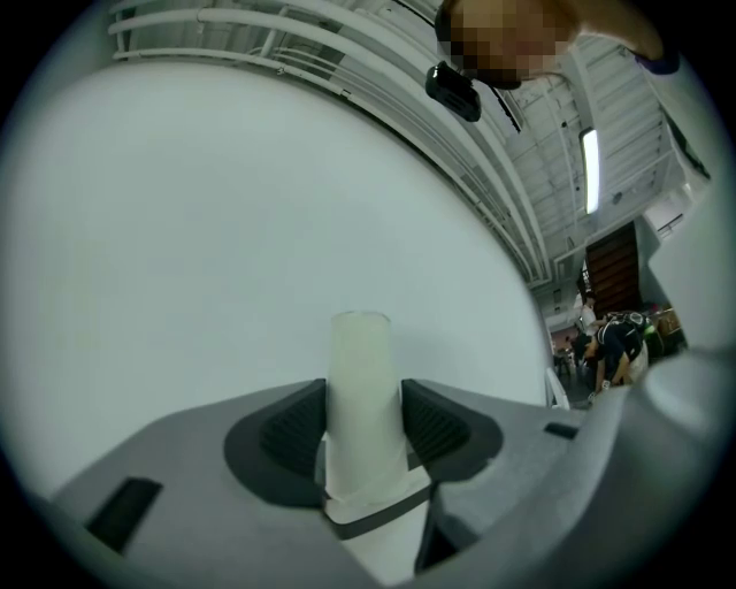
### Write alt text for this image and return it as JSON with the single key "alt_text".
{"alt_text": "Wide-angle gripper view of a pale cylinder between two black pads, against a white surface in a large indoor space"}

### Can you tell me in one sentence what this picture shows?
A fisheye view from a gripper shows its dark-padded jaws around a pale cylindrical object in front of a large white surface, with people and a high white ceiling with pipes in the background.

### Give me the range from the camera to the surface at [360, 438].
~88 millimeters

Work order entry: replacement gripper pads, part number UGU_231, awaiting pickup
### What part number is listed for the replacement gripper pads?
UGU_231

### i need the depth for the surface at [490, 245]
~1250 millimeters

